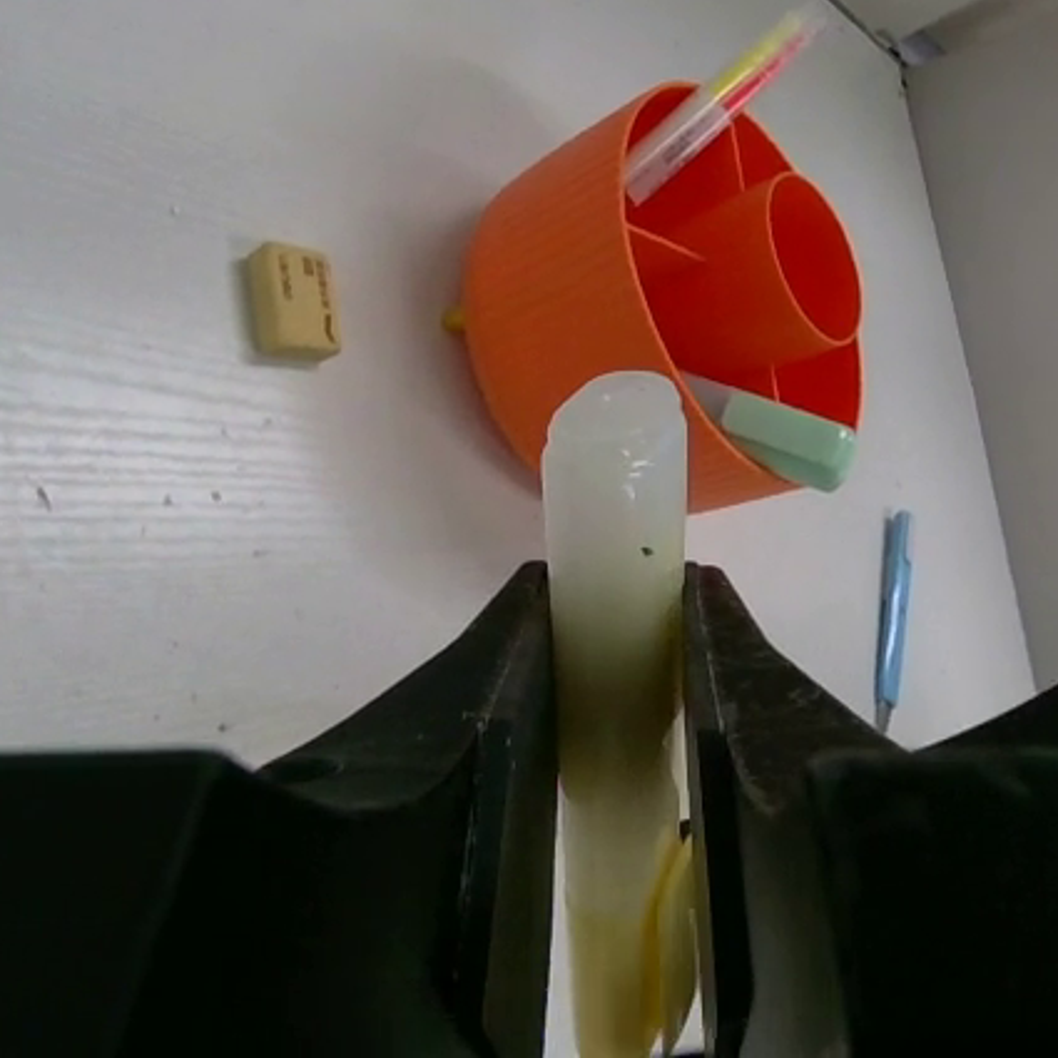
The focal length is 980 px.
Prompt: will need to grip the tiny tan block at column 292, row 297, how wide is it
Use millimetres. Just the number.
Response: 24

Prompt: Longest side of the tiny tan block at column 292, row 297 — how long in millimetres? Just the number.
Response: 34

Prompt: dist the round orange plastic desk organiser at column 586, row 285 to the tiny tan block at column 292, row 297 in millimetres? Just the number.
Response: 88

